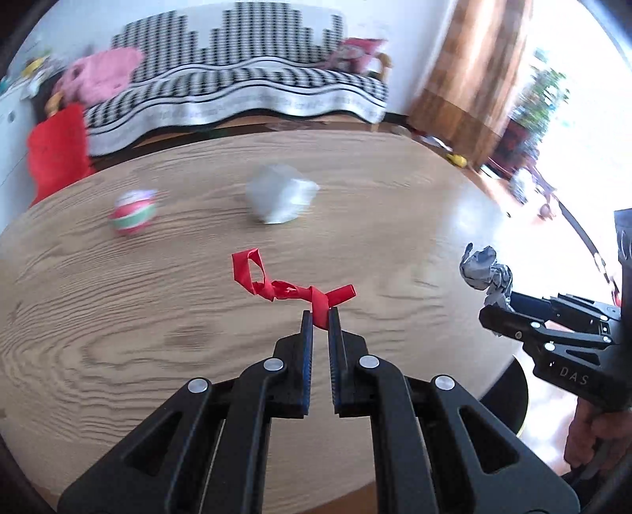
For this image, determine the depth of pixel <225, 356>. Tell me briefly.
Measured from the camera, pixel <225, 356> is 17.8 centimeters away.
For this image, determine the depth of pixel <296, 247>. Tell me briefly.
Measured from the camera, pixel <296, 247> is 26.2 centimeters away.
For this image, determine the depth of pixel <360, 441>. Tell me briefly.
Measured from the camera, pixel <360, 441> is 14.7 centimeters away.
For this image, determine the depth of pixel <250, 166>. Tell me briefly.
Measured from the camera, pixel <250, 166> is 35.3 centimeters away.
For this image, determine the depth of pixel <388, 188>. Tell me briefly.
Measured from the camera, pixel <388, 188> is 36.8 centimeters away.
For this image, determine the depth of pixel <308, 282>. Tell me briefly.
Measured from the camera, pixel <308, 282> is 23.6 centimeters away.
